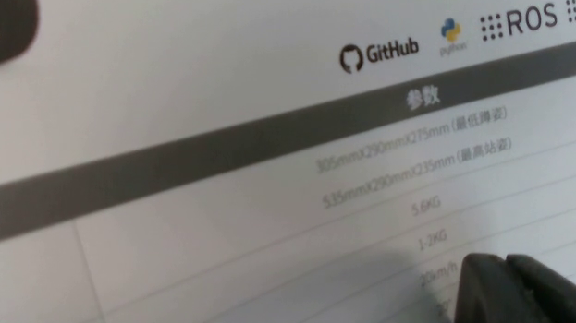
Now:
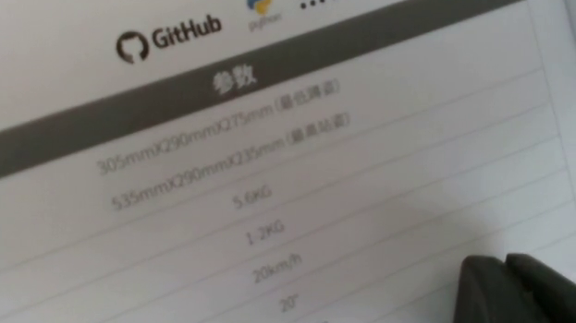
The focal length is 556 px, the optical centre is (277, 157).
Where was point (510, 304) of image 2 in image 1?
on the gripper
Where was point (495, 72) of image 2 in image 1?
out of view
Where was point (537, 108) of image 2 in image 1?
out of view
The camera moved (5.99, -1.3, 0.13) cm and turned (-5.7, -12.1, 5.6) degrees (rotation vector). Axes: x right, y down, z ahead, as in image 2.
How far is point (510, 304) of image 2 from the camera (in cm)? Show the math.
In image 1: it moves with the camera, so can't triangulate
Depth ≈ 8.9 cm
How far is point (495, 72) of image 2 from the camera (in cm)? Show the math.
In image 1: out of view, so can't triangulate
Depth ≈ 11.9 cm
